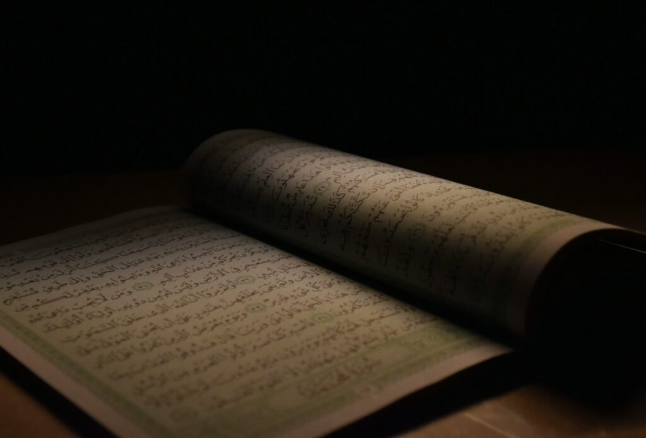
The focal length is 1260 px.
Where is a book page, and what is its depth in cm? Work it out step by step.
Location: (385, 220)
Edges: (188, 162), (544, 266)
Size in the image = √((544 - 188)² + (266 - 162)²) = 371 px
Physical size ≈ 15.5 cm
Distance = focal length · physical size / size in the image = 1260 · 15.5 / 371 = 52.6 cm
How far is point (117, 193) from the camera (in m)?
0.684
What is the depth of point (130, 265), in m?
0.558
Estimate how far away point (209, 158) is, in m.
0.633
